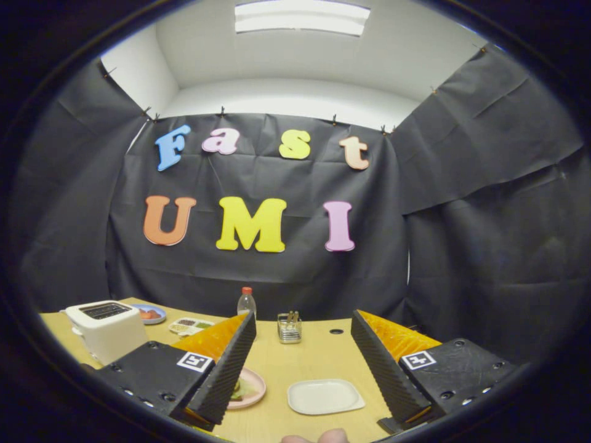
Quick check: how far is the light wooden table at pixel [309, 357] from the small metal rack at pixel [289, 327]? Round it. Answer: 15 centimeters
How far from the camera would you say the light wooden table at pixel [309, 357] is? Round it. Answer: 46 centimeters
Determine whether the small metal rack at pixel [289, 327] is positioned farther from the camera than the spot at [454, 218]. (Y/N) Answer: N
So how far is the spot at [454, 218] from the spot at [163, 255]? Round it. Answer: 148 centimeters
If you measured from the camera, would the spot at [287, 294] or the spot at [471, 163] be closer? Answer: the spot at [471, 163]
